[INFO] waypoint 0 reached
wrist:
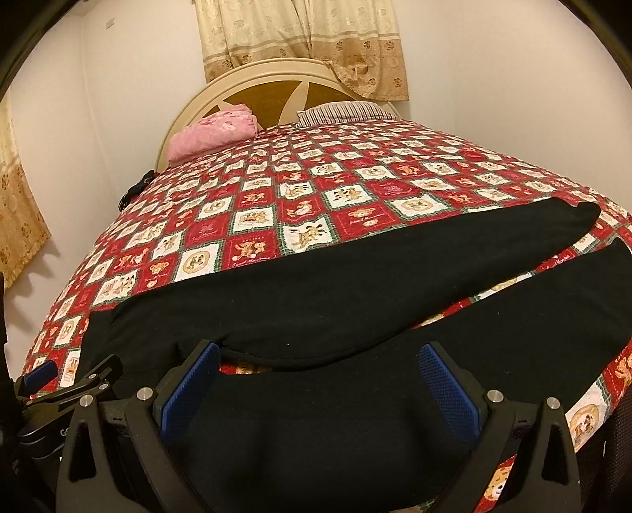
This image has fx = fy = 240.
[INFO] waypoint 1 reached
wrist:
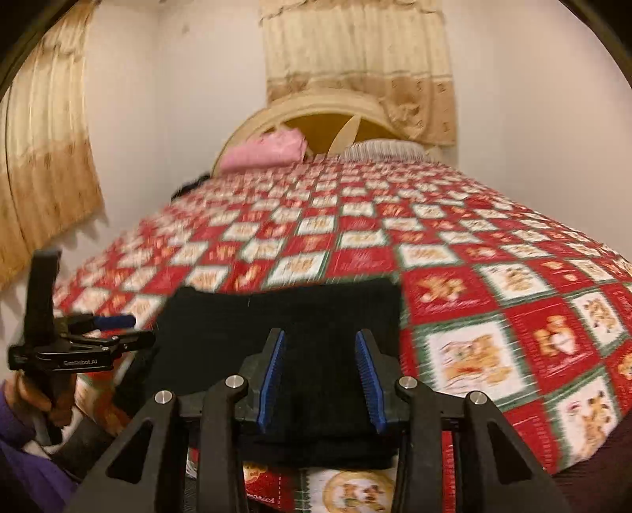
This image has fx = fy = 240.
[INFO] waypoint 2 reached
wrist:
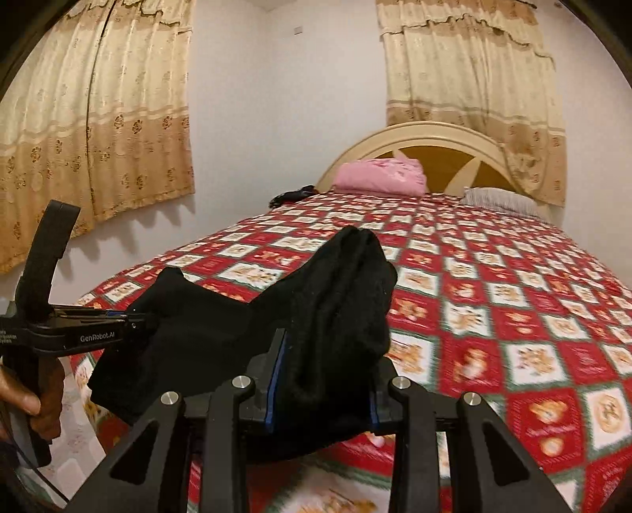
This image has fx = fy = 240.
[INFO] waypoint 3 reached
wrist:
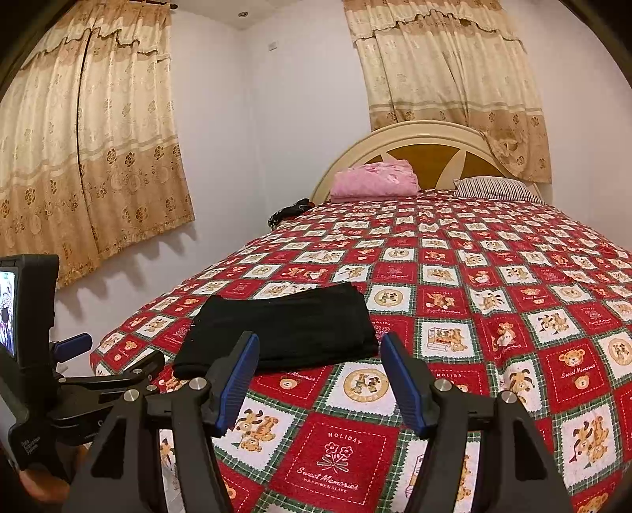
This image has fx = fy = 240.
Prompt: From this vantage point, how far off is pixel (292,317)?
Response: around 34.7 centimeters

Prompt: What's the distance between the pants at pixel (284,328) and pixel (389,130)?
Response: around 177.0 centimeters

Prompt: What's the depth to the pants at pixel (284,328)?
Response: around 32.8 centimeters

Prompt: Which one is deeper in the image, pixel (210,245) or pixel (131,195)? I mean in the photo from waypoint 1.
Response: pixel (131,195)

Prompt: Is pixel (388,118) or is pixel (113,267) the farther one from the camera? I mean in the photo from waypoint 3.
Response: pixel (388,118)

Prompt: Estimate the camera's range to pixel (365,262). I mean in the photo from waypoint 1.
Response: around 33.4 centimeters

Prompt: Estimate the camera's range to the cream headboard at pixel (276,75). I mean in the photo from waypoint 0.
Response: around 127.1 centimeters

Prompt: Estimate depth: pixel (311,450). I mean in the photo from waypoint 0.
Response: around 12.9 centimeters

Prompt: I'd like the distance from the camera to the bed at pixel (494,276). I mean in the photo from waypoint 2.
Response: around 40.6 centimeters

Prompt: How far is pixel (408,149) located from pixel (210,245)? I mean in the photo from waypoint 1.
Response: around 143.3 centimeters

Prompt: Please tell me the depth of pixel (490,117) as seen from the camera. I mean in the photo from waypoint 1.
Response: around 125.2 centimeters

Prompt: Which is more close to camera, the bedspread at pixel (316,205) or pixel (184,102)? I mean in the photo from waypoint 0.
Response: the bedspread at pixel (316,205)

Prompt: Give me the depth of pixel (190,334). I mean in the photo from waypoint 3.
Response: around 33.8 centimeters

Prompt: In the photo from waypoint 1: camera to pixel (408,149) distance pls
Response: around 139.3 centimeters

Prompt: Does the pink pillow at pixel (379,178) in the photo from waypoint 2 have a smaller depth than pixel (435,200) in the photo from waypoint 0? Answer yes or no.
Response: no

